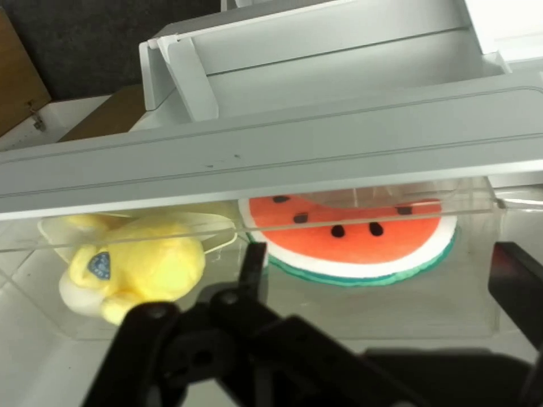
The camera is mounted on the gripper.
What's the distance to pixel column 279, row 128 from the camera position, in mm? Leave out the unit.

250

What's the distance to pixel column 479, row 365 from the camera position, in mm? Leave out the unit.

89

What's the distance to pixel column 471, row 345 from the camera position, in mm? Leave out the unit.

270

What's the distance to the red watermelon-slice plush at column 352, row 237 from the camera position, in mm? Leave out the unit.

242

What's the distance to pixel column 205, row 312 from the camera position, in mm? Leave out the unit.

116

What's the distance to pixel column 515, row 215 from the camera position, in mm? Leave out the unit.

187

